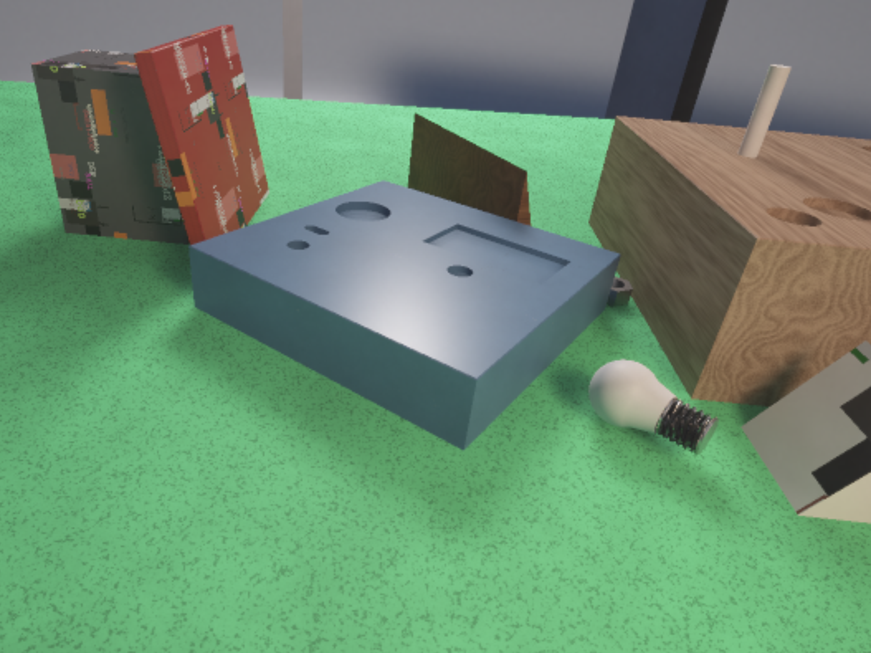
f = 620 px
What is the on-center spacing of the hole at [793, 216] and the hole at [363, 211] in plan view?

8 in

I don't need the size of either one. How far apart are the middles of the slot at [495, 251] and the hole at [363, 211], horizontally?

3 in

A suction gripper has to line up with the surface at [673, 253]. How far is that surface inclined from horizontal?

90°

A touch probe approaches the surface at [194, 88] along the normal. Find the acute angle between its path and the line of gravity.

79°

